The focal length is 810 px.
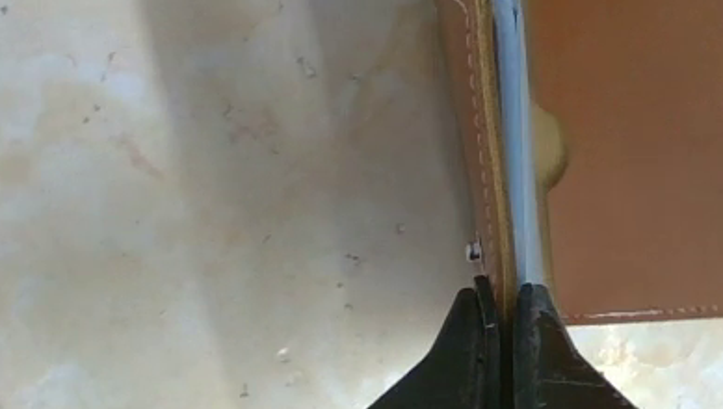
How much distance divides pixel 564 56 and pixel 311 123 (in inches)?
2.38

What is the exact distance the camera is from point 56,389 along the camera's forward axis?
0.17m

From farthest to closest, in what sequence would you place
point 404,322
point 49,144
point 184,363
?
point 404,322
point 184,363
point 49,144

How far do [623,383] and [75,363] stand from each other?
0.17 meters

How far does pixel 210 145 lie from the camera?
175 mm

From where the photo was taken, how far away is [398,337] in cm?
20.9

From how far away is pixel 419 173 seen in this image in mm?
198

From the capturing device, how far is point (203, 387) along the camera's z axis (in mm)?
189

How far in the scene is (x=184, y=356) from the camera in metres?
0.18

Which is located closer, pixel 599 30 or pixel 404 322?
pixel 599 30

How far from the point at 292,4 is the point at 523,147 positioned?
0.07 m

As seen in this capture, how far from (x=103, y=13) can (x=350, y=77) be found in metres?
0.05

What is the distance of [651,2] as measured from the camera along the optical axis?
175 mm

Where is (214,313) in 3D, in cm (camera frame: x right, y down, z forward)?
(-3.1, 2.4, 18.5)

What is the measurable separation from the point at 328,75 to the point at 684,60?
0.08 metres

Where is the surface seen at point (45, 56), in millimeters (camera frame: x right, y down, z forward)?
(-56, -27, 157)

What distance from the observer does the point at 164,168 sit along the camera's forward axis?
0.563ft

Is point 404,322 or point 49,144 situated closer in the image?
point 49,144

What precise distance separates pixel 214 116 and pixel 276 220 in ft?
0.09

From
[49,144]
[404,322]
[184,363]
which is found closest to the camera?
[49,144]

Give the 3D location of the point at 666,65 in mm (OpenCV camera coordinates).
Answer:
(71, -33, 179)

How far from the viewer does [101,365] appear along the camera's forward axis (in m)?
0.18

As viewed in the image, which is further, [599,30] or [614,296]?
[614,296]
